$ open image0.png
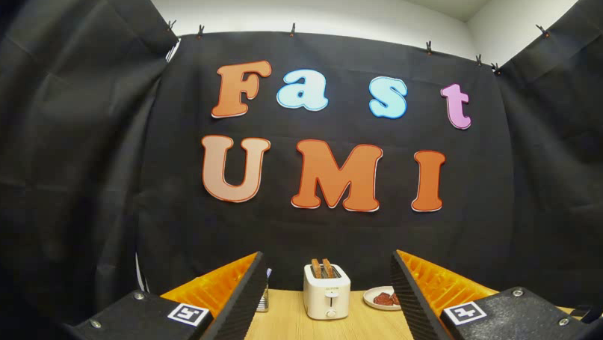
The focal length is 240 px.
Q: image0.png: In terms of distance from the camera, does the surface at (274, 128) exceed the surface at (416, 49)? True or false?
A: False.
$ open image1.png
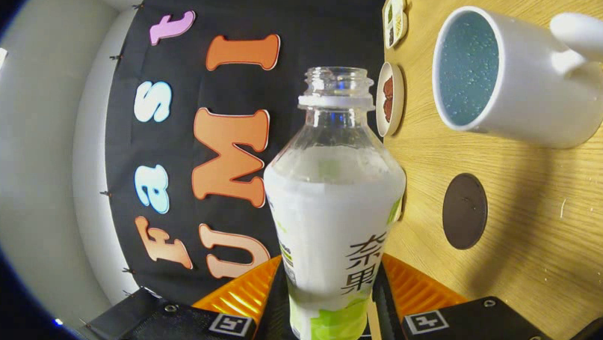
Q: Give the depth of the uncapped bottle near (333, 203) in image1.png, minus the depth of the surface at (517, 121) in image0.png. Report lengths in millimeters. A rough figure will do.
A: -892 millimetres.
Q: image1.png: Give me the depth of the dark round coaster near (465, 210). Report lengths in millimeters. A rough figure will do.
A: 231 millimetres.
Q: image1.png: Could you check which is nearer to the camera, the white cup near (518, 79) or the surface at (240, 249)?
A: The white cup near (518, 79).
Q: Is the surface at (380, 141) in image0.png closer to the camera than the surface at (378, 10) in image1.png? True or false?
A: False.
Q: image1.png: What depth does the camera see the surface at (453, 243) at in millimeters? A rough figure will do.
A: 244 millimetres.
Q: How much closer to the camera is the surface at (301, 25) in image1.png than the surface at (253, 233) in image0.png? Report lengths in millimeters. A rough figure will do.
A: 179 millimetres.
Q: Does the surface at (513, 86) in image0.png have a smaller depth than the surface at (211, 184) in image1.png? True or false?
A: False.
